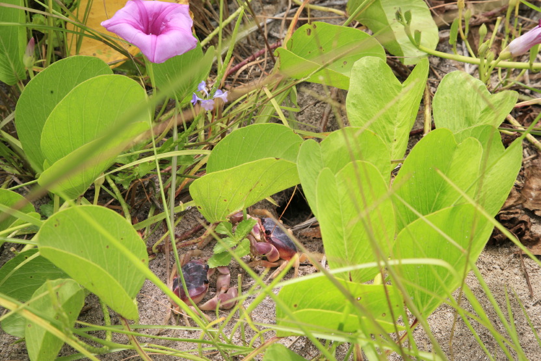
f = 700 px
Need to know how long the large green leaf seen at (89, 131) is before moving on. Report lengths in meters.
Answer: I'd say 0.071 meters.
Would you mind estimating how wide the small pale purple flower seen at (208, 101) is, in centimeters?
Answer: Roughly 1.8 centimeters.
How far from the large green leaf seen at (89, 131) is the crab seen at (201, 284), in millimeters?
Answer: It's about 109 millimeters.
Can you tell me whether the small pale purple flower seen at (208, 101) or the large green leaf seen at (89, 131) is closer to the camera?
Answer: Closer: the large green leaf
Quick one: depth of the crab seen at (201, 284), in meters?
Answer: It's roughly 0.404 meters from the lens.
